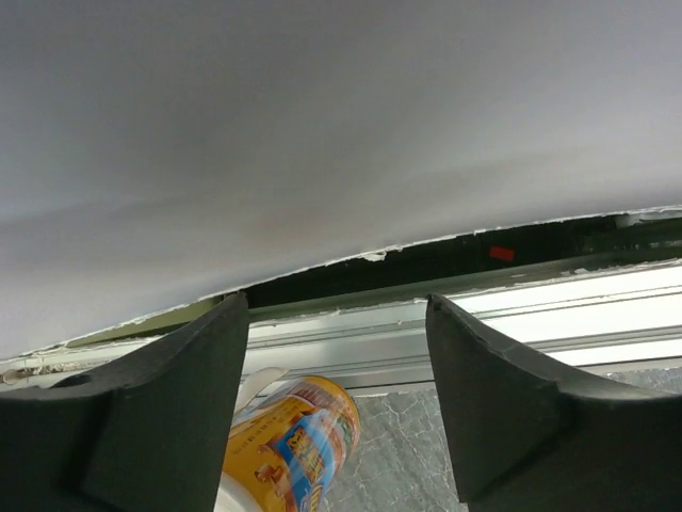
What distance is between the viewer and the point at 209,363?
0.100 m

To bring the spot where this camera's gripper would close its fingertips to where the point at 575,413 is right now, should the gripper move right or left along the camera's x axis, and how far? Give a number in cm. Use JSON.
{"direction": "right", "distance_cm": 3.3}

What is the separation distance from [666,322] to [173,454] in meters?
0.304

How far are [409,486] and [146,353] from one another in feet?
0.767

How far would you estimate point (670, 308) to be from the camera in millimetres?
266

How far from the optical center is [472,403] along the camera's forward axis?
3.77 inches

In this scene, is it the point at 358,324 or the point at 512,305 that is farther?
the point at 358,324

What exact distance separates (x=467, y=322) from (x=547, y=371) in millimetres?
32

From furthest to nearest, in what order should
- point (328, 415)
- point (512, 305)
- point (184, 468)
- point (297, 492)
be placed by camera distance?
point (512, 305) > point (328, 415) > point (297, 492) > point (184, 468)

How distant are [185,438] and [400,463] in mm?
217

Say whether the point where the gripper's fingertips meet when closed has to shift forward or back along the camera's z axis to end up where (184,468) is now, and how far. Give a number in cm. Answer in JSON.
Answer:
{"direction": "back", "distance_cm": 6.3}

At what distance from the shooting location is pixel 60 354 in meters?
0.405

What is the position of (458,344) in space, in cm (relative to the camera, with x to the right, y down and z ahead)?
(3.0, 2.2, 10.5)

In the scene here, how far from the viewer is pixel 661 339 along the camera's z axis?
0.251 m

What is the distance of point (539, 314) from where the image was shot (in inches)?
11.33

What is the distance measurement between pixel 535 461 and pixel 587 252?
10.57 inches

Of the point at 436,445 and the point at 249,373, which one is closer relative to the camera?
the point at 436,445

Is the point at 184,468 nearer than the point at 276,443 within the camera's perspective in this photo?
Yes

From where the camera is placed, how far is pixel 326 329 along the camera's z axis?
0.331 meters

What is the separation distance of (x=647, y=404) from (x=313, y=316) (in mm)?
300

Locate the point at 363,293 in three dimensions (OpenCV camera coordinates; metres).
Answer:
(0.018, 0.029, 0.333)

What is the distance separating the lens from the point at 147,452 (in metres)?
0.069

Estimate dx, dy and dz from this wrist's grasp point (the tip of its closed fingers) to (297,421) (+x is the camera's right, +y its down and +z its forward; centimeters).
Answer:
(-2.0, 6.7, 6.2)

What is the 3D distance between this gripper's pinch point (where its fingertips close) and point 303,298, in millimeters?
198

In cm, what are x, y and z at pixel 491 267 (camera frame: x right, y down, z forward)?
(11.2, 0.7, 30.9)

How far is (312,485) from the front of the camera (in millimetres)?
188

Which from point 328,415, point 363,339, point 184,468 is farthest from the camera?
point 363,339
